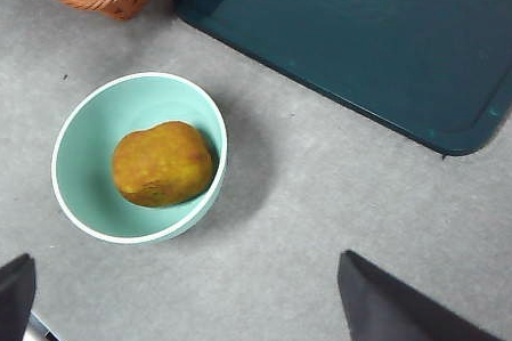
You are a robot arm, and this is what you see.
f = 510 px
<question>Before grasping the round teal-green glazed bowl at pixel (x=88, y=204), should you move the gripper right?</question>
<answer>no</answer>
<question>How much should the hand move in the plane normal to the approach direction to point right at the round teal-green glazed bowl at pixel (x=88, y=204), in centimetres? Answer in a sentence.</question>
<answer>The sideways and vertical offset from the gripper's axis to the round teal-green glazed bowl at pixel (x=88, y=204) is 6.9 centimetres left and 9.5 centimetres down.</answer>
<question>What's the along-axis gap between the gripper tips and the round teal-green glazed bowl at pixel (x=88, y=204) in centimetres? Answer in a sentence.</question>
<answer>In the gripper's forward direction, the gap from the tips to the round teal-green glazed bowl at pixel (x=88, y=204) measures 21.3 centimetres.</answer>
